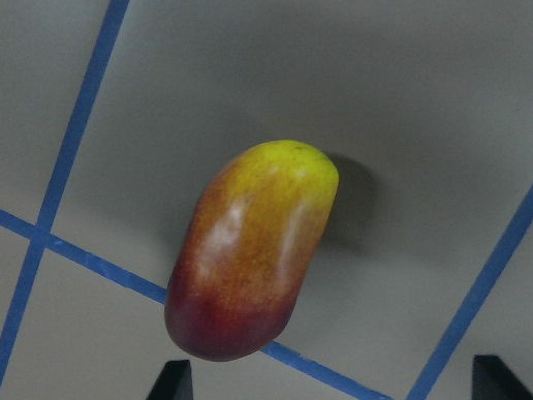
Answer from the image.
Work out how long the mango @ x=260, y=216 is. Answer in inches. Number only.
4.3
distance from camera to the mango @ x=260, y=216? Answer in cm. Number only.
21.0
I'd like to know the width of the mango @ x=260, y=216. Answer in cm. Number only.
5.9
